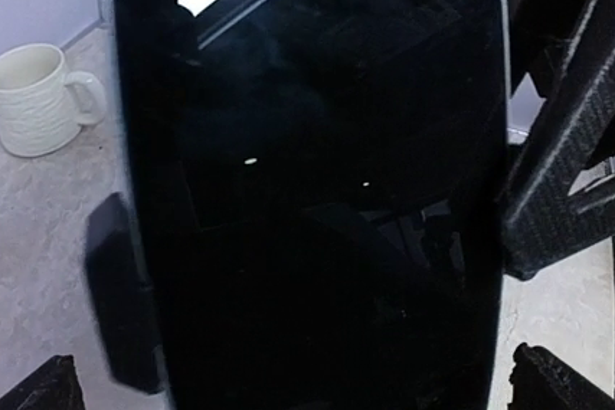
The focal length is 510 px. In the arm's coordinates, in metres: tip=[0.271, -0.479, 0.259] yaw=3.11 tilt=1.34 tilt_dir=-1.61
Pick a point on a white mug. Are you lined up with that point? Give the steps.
White mug: at (35, 94)
Spot straight below the gripper: (297, 386)
Gap right in the picture: about -0.247 m
Gap up in the picture: about 0.337 m
Picture right, in the arm's axes = (cos(yaw), sin(yaw)) = (cos(3.11), sin(3.11)) = (-1.000, 0.032)
Picture up, in the arm's axes = (-sin(yaw), cos(yaw)) = (-0.032, -1.000)
Move = gap right * picture right + gap up * picture up = -0.247 * (-1.000, 0.032) + 0.337 * (-0.032, -1.000) = (0.236, -0.345) m
New position = tip + move = (0.271, -0.479) + (0.236, -0.345) = (0.507, -0.824) m
Length of the move = sqrt(0.236^2 + (-0.345)^2) = 0.418 m
Lined up (within 0.02 m)? 0.418 >= 0.02, so no
